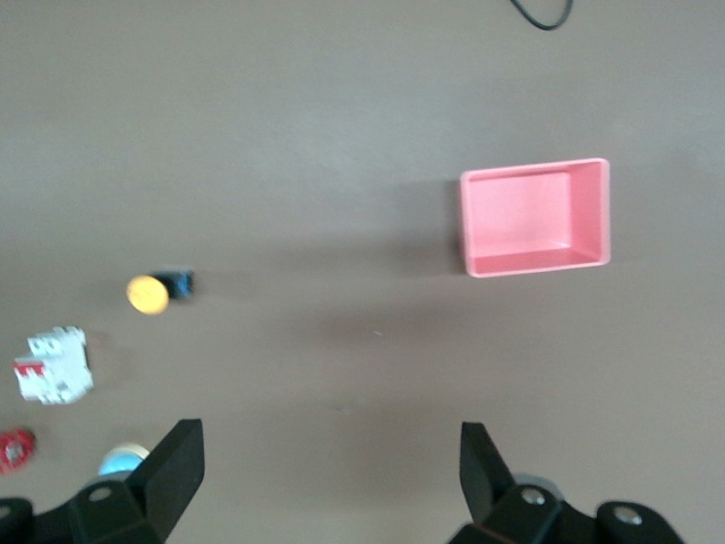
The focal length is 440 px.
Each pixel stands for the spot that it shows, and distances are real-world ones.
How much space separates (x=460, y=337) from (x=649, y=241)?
251 mm

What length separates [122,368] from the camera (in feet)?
1.802

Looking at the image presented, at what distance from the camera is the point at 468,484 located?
0.449ft

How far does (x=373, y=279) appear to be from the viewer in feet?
1.730

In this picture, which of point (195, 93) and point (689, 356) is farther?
point (689, 356)

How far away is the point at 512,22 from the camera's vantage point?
0.475 m

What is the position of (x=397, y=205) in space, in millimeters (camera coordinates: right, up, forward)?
(37, 79, 511)

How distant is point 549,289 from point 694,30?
0.320 m

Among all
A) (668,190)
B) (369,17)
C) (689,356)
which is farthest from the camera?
(689,356)

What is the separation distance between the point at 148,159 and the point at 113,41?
130mm

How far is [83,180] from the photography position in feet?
1.665

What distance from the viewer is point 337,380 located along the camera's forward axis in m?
0.550

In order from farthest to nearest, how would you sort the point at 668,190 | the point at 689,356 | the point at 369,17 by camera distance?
the point at 689,356 > the point at 668,190 > the point at 369,17

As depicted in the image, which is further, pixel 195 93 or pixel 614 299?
pixel 614 299

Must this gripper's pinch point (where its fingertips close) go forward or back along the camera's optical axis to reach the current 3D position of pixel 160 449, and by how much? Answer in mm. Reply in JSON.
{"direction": "back", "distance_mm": 36}

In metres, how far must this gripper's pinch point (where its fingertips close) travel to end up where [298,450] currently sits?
0.445

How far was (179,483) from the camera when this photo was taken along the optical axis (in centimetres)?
13.0

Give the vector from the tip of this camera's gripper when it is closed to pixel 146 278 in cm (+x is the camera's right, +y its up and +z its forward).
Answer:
(-21.6, 5.5, 28.8)

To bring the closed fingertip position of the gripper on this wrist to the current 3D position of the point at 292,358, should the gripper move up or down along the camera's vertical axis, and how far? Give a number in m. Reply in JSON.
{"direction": "down", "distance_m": 0.046}

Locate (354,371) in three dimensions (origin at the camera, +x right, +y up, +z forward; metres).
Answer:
(-0.014, -0.122, 0.548)

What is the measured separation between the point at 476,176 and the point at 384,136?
116 mm

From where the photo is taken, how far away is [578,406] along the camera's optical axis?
0.555 metres

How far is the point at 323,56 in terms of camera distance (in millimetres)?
482

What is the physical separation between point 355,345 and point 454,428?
0.559 ft

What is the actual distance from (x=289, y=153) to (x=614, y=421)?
0.525m

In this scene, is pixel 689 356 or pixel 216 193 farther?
pixel 689 356

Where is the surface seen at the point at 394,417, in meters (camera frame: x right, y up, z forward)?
(0.037, -0.184, 0.559)
